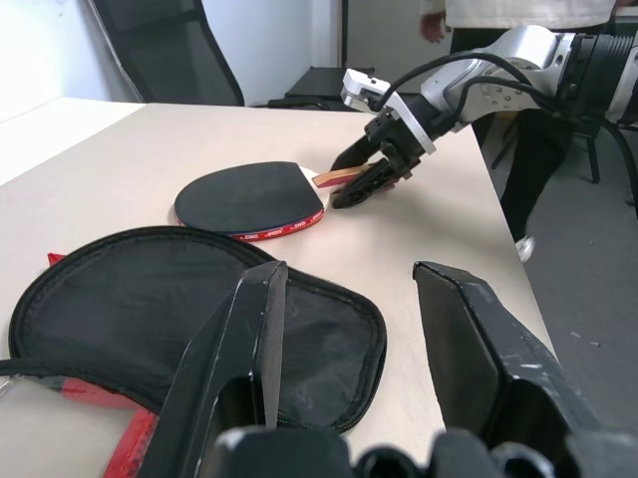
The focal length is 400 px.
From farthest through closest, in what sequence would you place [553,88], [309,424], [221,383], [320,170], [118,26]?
[118,26]
[320,170]
[553,88]
[309,424]
[221,383]

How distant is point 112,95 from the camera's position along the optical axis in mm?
904

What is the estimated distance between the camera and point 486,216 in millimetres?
398

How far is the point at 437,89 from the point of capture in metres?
0.363

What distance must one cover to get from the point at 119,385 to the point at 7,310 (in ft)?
0.491

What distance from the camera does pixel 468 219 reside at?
0.393 meters

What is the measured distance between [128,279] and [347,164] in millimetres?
249

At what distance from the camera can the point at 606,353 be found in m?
1.075

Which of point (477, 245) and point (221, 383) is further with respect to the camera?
point (477, 245)

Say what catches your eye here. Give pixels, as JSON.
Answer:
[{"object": "person", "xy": [518, 9]}]

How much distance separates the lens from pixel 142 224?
0.398 m

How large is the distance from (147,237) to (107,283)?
2.27 inches

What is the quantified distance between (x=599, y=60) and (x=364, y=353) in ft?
0.898

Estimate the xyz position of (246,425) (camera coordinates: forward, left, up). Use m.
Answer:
(0.065, 0.012, -0.031)

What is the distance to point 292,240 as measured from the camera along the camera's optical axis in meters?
0.377

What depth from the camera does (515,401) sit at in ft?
0.208

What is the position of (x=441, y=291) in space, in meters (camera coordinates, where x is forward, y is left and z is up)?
(0.087, -0.027, -0.011)

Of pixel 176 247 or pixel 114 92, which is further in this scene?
pixel 114 92
